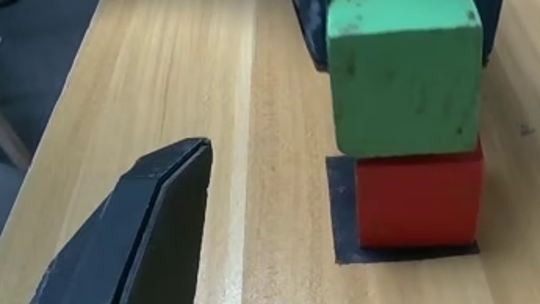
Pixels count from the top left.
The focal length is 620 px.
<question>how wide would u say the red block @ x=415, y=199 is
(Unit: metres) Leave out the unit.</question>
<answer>0.039</answer>
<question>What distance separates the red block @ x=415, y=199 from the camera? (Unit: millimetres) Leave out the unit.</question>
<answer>196</answer>
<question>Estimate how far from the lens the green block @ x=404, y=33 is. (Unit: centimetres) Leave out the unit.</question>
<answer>15.7</answer>
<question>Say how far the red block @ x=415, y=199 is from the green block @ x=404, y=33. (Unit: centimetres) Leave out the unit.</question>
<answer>6.1</answer>
